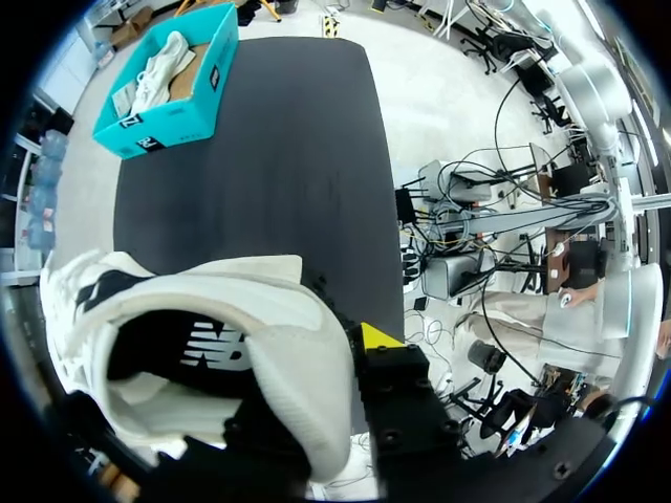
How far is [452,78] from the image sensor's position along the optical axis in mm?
1597

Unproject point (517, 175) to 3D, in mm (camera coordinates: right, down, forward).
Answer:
(1178, -475, 1060)

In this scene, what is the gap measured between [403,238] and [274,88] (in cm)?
100.0

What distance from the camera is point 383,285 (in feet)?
1.580

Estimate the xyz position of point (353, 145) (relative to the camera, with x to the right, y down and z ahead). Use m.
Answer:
(0.032, -0.235, 0.472)

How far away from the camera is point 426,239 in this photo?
1.208 metres

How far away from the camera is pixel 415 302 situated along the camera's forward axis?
51.40 inches

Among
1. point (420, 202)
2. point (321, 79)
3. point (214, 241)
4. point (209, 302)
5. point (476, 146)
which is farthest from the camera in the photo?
point (476, 146)

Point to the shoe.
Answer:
[263, 335]

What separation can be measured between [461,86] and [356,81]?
211.7cm

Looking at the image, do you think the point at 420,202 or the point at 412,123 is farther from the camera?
the point at 412,123

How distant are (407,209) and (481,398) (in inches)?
82.97

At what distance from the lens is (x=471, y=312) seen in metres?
1.419

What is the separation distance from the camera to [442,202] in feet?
3.664

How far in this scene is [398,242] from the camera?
49.4cm

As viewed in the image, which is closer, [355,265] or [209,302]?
[209,302]

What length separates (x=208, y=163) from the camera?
0.391 m

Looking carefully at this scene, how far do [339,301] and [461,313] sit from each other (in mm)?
1440
